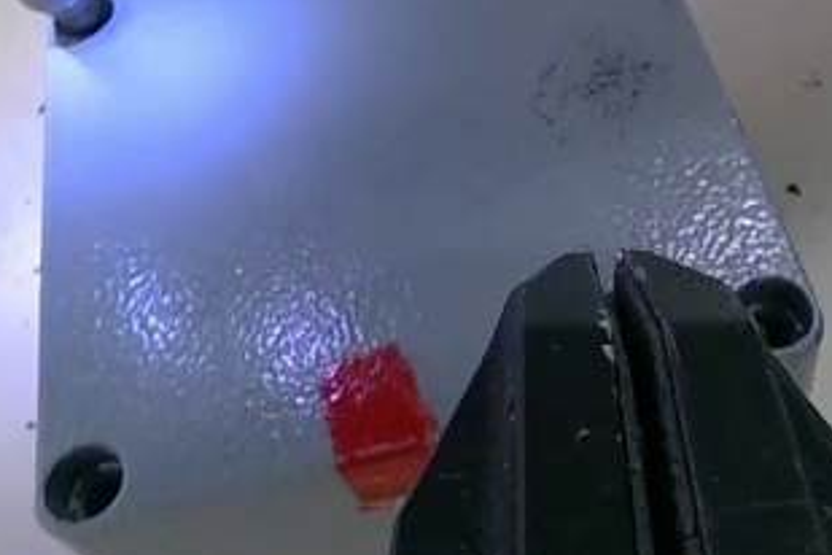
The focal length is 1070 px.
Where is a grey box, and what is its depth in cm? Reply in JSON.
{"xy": [321, 144], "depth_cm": 11.9}
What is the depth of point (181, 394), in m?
0.104
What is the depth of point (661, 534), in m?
0.065
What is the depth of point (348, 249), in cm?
11.1
